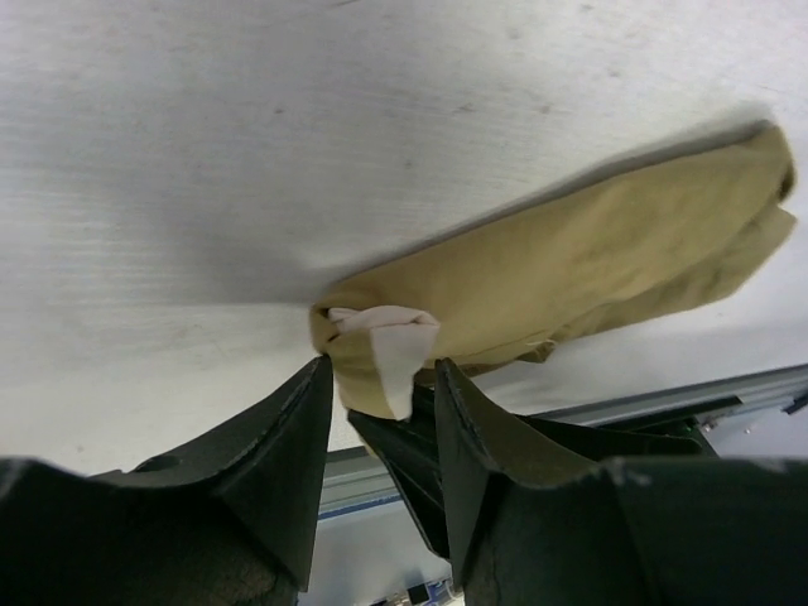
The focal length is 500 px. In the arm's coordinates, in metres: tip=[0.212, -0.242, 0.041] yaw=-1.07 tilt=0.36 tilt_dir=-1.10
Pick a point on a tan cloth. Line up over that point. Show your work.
Tan cloth: at (663, 239)
Going straight down, the gripper lands at: (375, 343)
Error right in the picture: about 0.104 m
Error up in the picture: about 0.010 m
Picture right, in the arm's axes = (cos(yaw), sin(yaw)) = (cos(-1.07), sin(-1.07)) = (0.480, -0.877)
Picture up, in the arm's axes = (-sin(yaw), cos(yaw)) = (0.877, 0.480)
Move = error right * picture right + error up * picture up = 0.104 * (0.480, -0.877) + 0.010 * (0.877, 0.480) = (0.059, -0.086) m
Target = tip + move = (0.212, -0.242) + (0.059, -0.086) = (0.271, -0.328) m
Length of the move = sqrt(0.059^2 + (-0.086)^2) = 0.104 m
Lined up before moving (within 0.02 m)? 0.104 >= 0.02, so no
